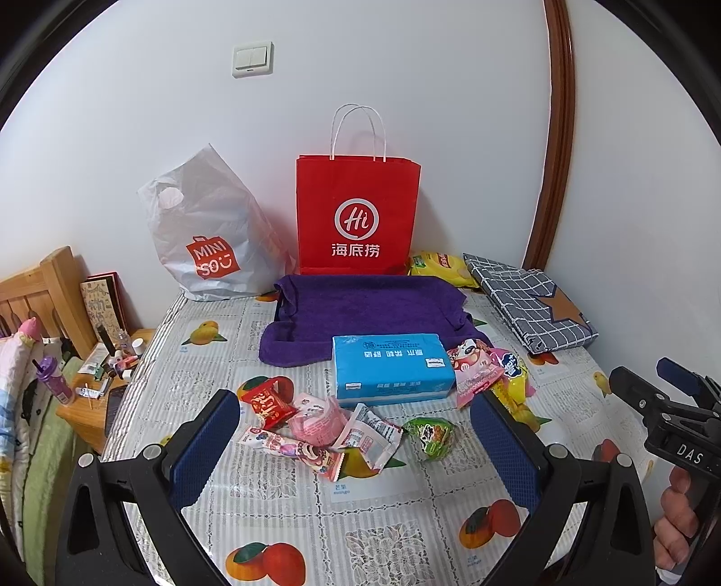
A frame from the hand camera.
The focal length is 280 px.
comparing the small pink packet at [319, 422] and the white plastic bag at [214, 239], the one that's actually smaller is the small pink packet.
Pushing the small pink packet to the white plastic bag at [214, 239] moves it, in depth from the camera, farther
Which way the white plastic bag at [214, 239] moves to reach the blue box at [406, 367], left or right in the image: right.
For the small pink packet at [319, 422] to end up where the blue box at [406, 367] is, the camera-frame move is 105 millimeters to the right, 52 millimeters up and 55 millimeters forward.
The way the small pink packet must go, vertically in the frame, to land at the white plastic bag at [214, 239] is up.
